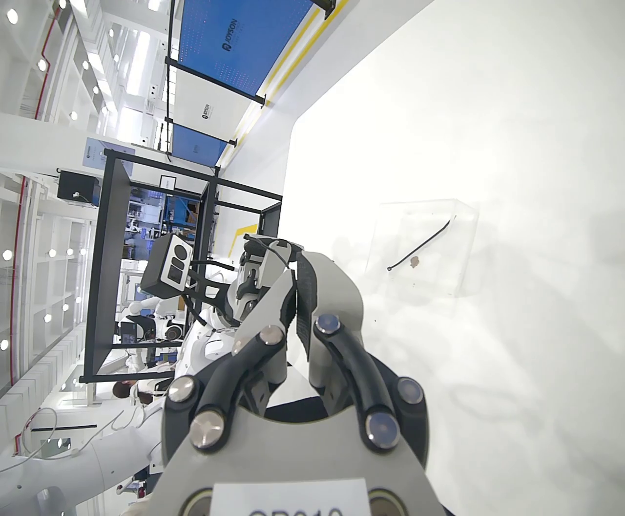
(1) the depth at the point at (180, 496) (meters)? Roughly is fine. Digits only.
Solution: 0.05
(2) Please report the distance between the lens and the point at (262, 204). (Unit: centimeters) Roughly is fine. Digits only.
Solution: 250
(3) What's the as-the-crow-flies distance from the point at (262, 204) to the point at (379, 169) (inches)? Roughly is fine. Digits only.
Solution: 90
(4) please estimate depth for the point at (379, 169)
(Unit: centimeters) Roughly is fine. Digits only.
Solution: 35
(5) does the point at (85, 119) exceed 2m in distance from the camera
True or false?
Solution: true
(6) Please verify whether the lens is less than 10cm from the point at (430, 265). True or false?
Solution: false
